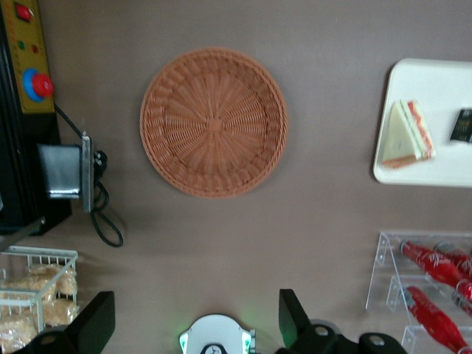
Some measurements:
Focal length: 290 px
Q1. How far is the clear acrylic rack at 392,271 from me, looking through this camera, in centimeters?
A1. 72.5 centimetres

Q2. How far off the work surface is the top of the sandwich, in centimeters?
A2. 9.7 centimetres

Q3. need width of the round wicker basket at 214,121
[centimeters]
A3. 29.0 centimetres

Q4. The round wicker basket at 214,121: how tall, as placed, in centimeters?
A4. 5.3 centimetres

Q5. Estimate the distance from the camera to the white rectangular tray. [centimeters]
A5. 61.4 centimetres

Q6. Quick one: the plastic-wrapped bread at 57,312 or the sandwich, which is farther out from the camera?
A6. the plastic-wrapped bread

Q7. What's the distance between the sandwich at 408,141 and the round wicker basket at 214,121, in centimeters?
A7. 39.8 centimetres

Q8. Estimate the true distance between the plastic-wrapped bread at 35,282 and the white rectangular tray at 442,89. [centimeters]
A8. 98.3 centimetres

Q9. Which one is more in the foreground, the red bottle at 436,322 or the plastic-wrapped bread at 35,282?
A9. the red bottle

